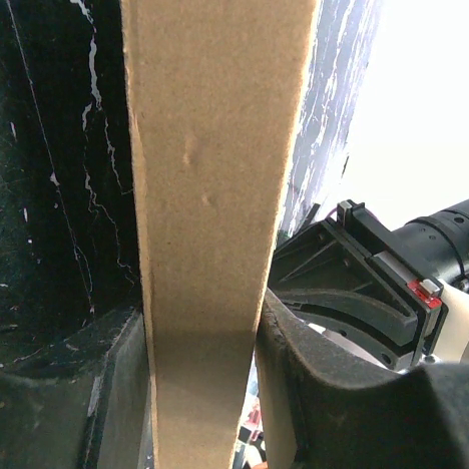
Depth estimate for the plain brown corrugated-cardboard paper box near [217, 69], please. Report lengths in millimetres.
About 70 mm

Quick one: lateral offset from the jaws to the plain brown corrugated-cardboard paper box? Report lengths in millimetres.
Right 3 mm

